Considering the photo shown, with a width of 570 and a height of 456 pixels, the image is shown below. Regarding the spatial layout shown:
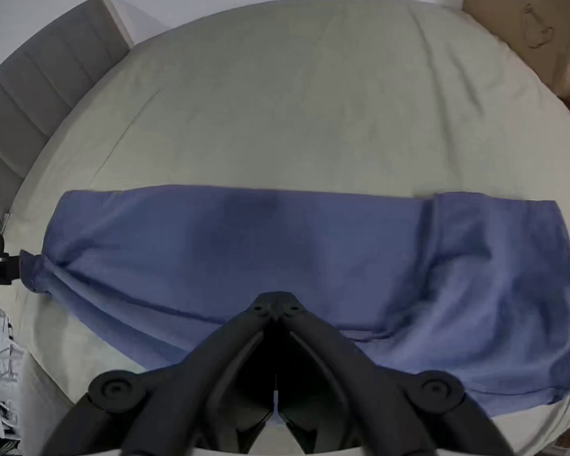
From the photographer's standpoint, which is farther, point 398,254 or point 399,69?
point 399,69

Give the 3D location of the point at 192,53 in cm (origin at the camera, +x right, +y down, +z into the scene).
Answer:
(-22.6, -41.9, 42.4)

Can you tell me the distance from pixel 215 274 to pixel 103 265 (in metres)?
0.145

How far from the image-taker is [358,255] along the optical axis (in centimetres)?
17.0

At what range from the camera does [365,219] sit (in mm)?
183

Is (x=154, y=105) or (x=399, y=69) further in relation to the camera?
(x=154, y=105)

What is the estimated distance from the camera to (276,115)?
261mm

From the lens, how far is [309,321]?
3.26 inches

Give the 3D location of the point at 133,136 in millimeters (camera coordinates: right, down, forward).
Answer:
(-252, -144, 308)

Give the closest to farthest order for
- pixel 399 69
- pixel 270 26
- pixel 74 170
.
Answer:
1. pixel 399 69
2. pixel 74 170
3. pixel 270 26

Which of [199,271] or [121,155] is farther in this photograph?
[121,155]

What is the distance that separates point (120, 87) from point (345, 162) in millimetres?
646

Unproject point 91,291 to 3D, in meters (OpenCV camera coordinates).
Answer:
(-0.211, 0.078, 0.192)

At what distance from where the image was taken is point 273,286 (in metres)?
0.171

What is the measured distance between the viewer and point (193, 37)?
1.650ft

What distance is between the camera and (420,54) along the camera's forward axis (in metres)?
0.288

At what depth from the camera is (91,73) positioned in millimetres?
556

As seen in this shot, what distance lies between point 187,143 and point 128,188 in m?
0.101

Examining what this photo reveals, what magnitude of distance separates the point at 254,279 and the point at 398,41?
48.7 cm

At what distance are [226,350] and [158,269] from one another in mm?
164

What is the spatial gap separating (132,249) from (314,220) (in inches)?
7.44

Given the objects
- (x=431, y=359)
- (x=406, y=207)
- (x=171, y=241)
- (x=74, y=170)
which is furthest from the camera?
(x=74, y=170)

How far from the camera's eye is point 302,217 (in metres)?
0.196
